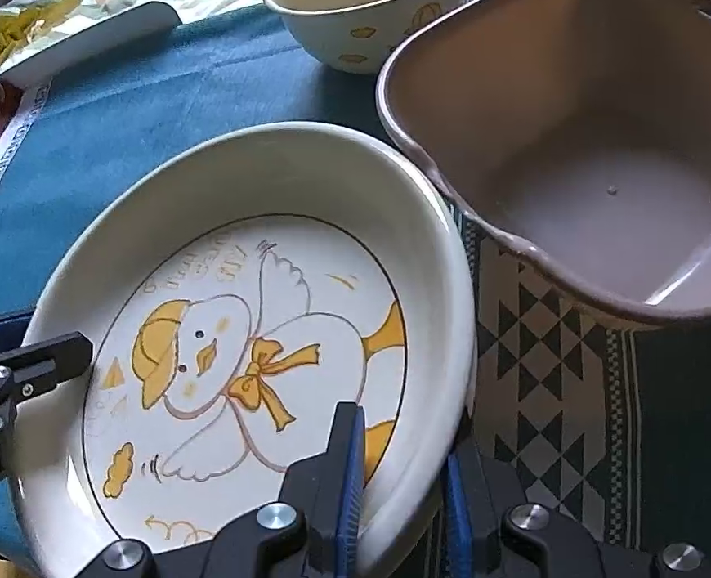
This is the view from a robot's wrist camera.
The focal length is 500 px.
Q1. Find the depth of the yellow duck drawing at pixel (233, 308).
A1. Around 0.174 m.

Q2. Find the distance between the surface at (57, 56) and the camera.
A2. Around 0.399 m.

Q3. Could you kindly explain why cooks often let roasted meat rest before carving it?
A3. Resting helps the meat hold on to more of its juices when it is cut.

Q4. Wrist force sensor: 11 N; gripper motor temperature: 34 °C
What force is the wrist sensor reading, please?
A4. 11 N

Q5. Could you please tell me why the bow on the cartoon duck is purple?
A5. The bow on the cartoon duck is actually yellow-orange, not purple.

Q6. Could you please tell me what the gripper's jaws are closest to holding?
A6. The rim of the duck dish

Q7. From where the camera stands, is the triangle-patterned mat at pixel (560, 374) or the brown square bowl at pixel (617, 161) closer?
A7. The triangle-patterned mat.

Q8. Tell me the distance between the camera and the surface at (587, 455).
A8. Around 0.145 m.

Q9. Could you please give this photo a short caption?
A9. Gripper and dishes on a patterned cloth

